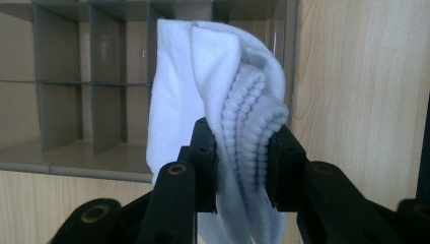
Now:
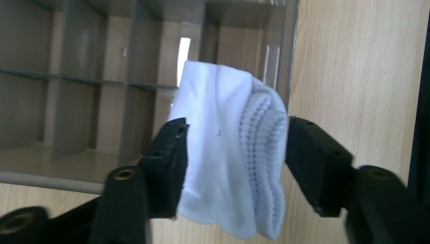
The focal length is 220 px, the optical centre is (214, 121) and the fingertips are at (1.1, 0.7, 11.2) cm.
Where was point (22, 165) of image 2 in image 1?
[72, 160]
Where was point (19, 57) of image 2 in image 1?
[56, 69]
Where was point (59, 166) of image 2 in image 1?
[100, 159]
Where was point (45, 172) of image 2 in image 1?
[89, 165]
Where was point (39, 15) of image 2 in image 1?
[66, 29]
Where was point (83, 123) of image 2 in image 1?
[114, 121]
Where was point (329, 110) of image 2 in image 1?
[338, 92]
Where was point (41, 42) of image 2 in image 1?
[71, 52]
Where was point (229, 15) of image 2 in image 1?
[236, 10]
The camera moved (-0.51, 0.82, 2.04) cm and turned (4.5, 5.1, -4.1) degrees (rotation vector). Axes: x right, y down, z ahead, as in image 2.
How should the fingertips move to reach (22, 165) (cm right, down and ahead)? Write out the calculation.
In image 1: (72, 160)
Lens distortion: small
With the camera's turn undone = (72, 160) rotated by (-4.5, -5.1, 4.1) degrees = (36, 169)
Disparity in x = 36 - 22 = 14 px
Pixels from centre = 36 - 214 = -178 px
Depth = (focal length · move right - pixels from centre · move ahead) / disparity = (220 · (-0.51) - (-178) · 2.04) / 14 = (-112.2 - (-363.12)) / 14 = 250.92 / 14 = 17.9 cm
Right of the camera = (x - centre x) · depth / focal length = (22 - 214) · 17.9 / 220 = -15.6 cm
Down from the camera = (y - centre y) · depth / focal length = (165 - 121) · 17.9 / 220 = 3.6 cm
From the fingertips = (right, down, depth) - fingertips = (-15.6, 3.6, 17.9) - (1.1, 0.7, 11.2) = (-16.7, 2.9, 6.7) cm
If I closed now, would that point be between the fingertips? no
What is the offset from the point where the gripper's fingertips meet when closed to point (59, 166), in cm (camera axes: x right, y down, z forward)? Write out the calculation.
In image 1: (100, 159)
Lens distortion: small
With the camera's turn undone = (100, 159) rotated by (-4.5, -5.1, 4.1) degrees = (68, 170)
Disparity in x = 68 - 59 = 9 px, too small to triangulate
Depth by eye ≈ 17.9 cm
Right of the camera = (x - centre x) · depth / focal length = (59 - 214) · 17.9 / 220 = -12.6 cm
Down from the camera = (y - centre y) · depth / focal length = (166 - 121) · 17.9 / 220 = 3.7 cm
From the fingertips = (right, down, depth) - fingertips = (-12.6, 3.7, 17.9) - (1.1, 0.7, 11.2) = (-13.7, 3.0, 6.7) cm
If I closed now, would that point be between the fingertips? no
